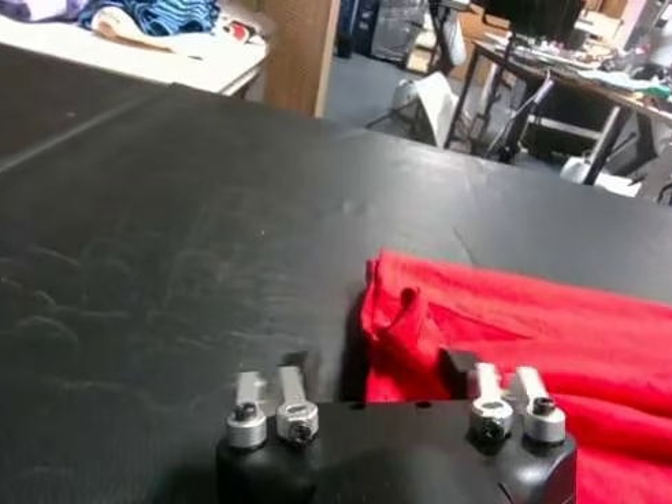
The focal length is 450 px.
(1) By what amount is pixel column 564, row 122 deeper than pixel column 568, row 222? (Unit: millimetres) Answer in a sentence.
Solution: The camera's distance to pixel column 564, row 122 is greater than its distance to pixel column 568, row 222 by 3166 mm.
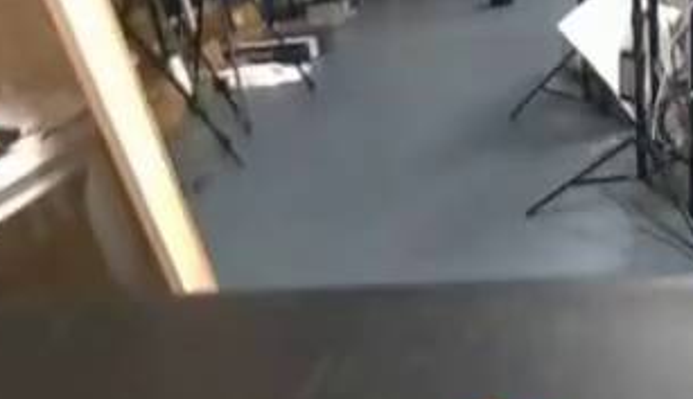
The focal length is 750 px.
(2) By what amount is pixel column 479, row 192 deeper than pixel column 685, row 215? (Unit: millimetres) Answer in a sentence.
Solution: The camera's distance to pixel column 479, row 192 is greater than its distance to pixel column 685, row 215 by 561 mm.
